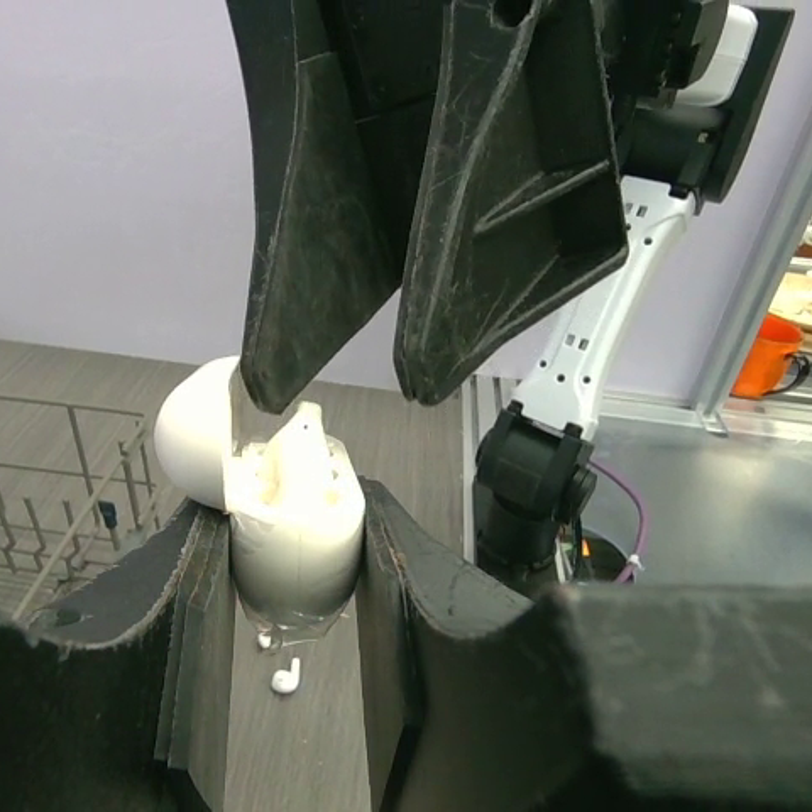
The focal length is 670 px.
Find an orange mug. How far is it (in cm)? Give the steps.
Location: (773, 354)
Edges: (763, 396), (796, 325)
Span in the image = √((796 - 763)² + (396 - 325)²) = 78 px
Physical span ≈ 9.3 cm
Depth = focal length · physical span / span in the image = 670 · 9.3 / 78 = 79.9 cm
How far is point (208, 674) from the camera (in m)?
0.094
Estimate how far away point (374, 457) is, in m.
0.712
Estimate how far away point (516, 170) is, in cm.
14.7
